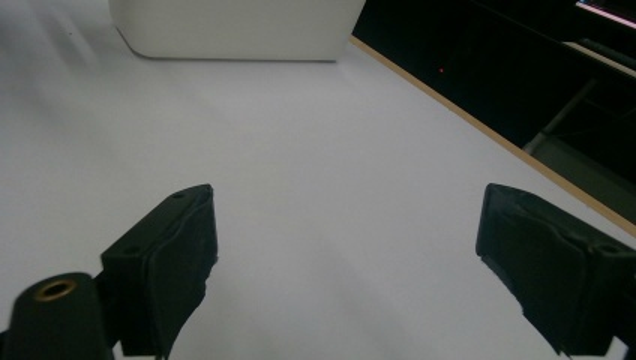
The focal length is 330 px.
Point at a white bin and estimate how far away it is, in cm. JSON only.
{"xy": [183, 29], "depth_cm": 29.9}
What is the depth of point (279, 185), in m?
0.233
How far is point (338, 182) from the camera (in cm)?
25.6
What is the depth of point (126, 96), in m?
0.252
